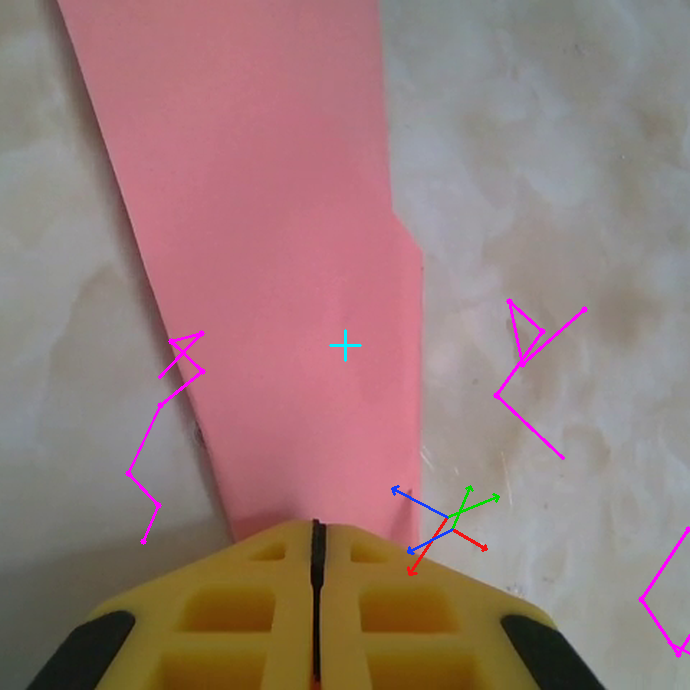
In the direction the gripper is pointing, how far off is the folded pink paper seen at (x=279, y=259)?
~2.7 cm

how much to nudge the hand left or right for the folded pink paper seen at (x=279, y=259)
0.7 cm to the left

